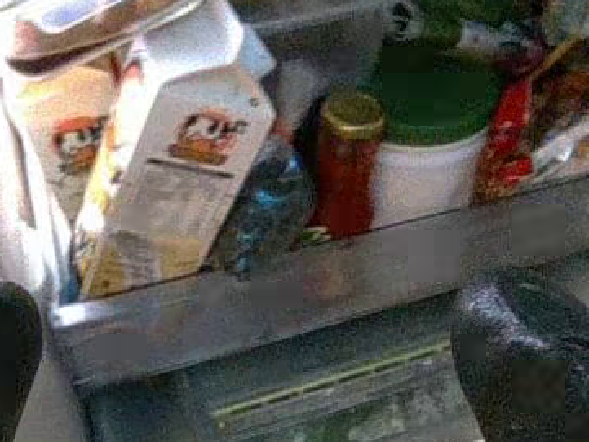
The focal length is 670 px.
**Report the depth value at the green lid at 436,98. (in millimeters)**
413 millimeters

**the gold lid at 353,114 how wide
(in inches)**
1.5 inches

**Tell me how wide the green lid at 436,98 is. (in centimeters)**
7.9 centimeters

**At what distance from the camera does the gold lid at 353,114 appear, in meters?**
0.389 meters

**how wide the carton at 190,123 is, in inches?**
3.3 inches

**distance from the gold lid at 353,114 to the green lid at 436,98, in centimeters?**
6.4 centimeters

